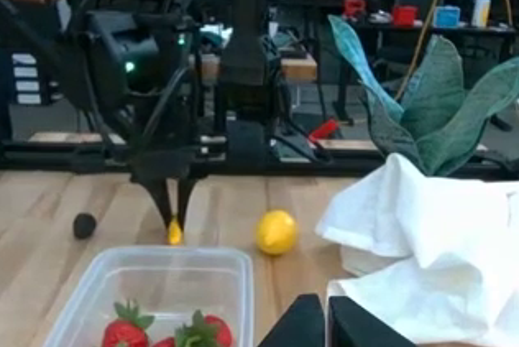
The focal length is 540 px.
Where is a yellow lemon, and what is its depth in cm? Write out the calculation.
Location: (276, 227)
Edge pixels: (276, 209), (276, 254)
Span in pixels = 254 - 209 = 45 px
Actual span ≈ 4.3 cm
Depth = focal length * actual span / span in pixels = 540 * 4.3 / 45 = 51.6 cm
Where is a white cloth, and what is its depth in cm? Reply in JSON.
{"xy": [447, 239], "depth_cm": 41.6}
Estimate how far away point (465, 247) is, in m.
0.396
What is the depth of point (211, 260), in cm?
42.0
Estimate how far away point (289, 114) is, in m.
0.764
